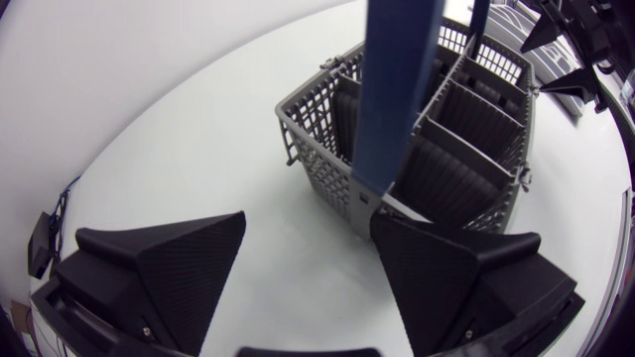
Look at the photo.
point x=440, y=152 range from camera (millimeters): 127
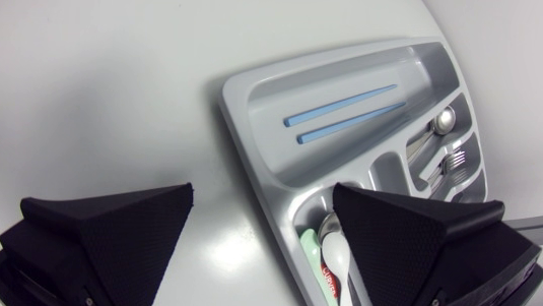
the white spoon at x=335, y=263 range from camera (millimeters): 179
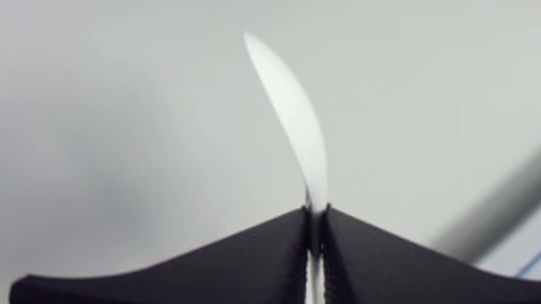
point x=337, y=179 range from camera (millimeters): 275
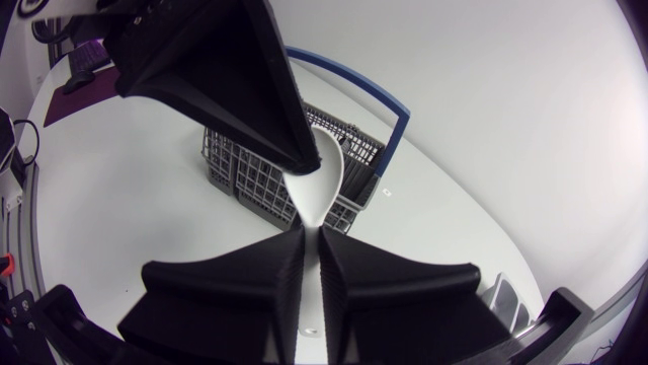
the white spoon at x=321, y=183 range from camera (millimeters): 106
